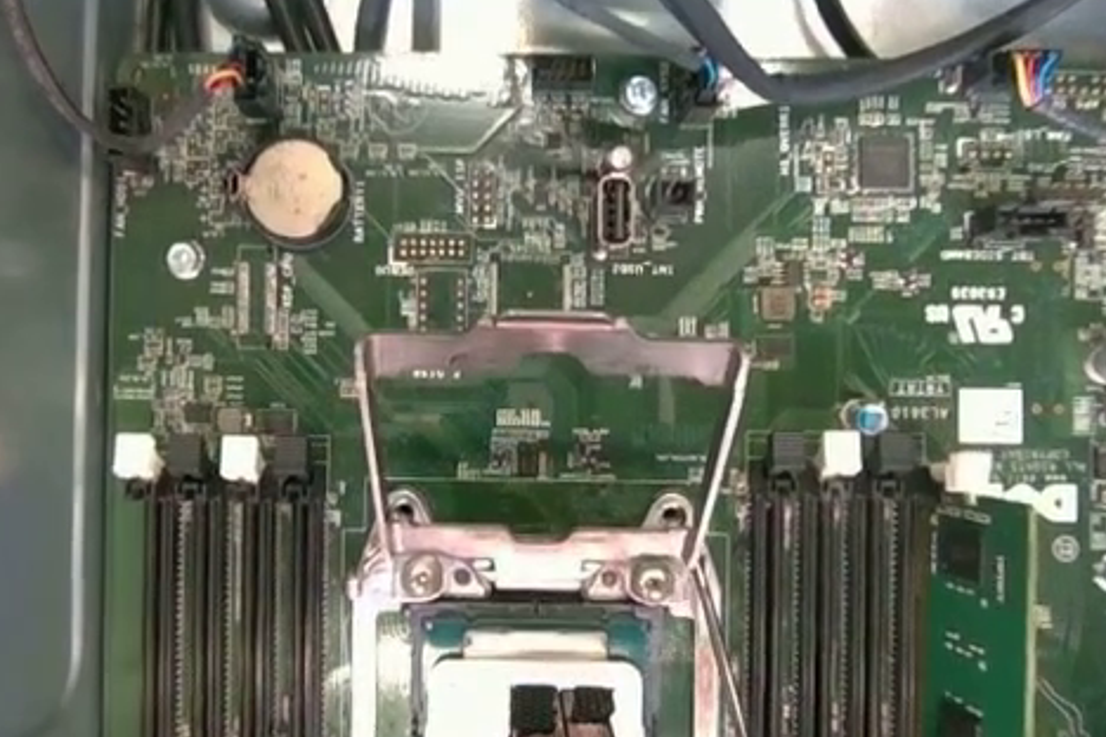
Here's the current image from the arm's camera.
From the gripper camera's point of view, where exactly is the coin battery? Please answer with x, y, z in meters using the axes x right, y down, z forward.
-0.043, -0.034, 0.190
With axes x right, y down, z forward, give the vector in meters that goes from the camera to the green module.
0.086, 0.054, 0.170
